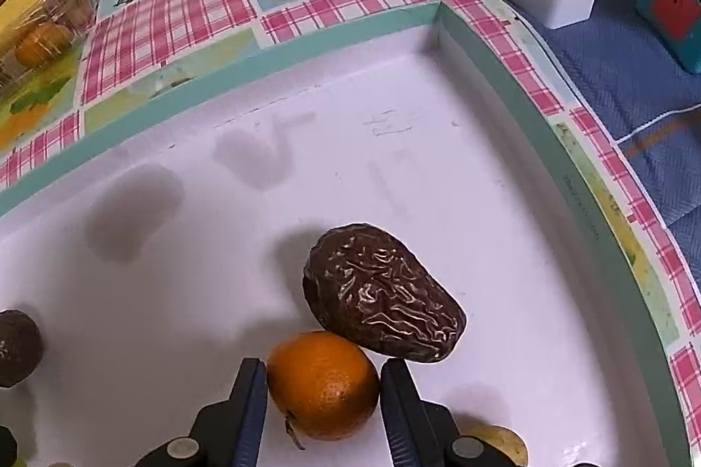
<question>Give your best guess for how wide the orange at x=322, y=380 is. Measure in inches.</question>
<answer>About 1.2 in.</answer>
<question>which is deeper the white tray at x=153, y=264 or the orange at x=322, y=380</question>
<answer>The white tray lies farther out.</answer>
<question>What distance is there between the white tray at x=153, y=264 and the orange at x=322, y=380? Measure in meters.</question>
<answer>I get 0.100 m.</answer>
